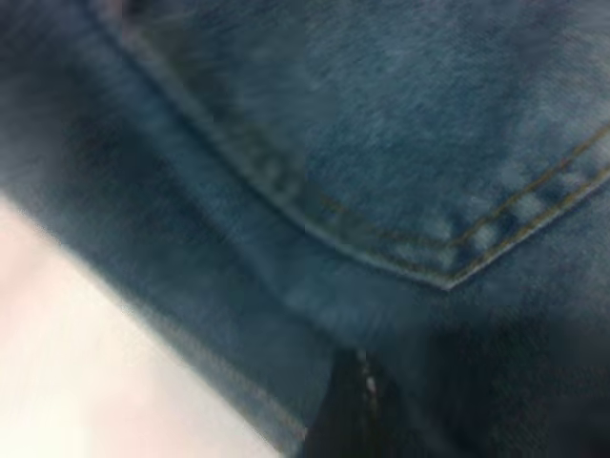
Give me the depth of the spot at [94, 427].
About 0.189 m from the camera.

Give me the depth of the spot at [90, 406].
About 0.192 m from the camera.

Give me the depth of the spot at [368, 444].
About 0.090 m from the camera.

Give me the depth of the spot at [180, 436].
About 0.181 m from the camera.

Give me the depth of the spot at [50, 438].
About 0.192 m from the camera.

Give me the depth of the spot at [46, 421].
About 0.194 m from the camera.

